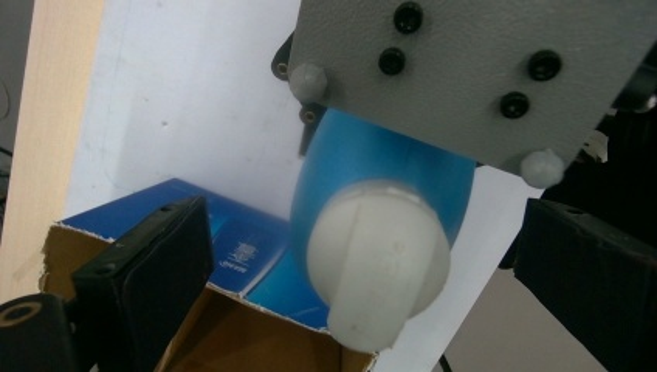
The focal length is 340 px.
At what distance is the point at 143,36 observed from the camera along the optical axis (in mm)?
353

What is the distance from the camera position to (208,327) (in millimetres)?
324

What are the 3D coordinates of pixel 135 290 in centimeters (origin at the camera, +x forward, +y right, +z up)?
(7.2, -4.2, -2.3)

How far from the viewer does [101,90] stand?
0.371 m

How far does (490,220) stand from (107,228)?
36.8 centimetres

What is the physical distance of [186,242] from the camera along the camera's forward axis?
9.6 centimetres

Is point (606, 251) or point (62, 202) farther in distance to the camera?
point (62, 202)

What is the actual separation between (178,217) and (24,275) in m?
0.538

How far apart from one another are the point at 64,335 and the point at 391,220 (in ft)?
0.207

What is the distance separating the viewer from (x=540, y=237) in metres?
0.099

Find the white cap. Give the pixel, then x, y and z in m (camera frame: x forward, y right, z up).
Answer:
(377,259), at (0.061, 0.009, -0.013)

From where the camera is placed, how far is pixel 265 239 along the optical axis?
12.90 inches

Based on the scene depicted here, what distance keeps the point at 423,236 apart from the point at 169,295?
6.7cm

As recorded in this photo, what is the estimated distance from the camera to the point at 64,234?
0.815 ft

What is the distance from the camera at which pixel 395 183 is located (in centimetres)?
8.6

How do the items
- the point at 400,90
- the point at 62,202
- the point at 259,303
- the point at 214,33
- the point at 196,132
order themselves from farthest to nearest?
1. the point at 62,202
2. the point at 196,132
3. the point at 214,33
4. the point at 259,303
5. the point at 400,90

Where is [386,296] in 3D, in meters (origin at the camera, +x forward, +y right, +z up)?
(0.061, 0.011, -0.020)

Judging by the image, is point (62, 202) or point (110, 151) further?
point (62, 202)
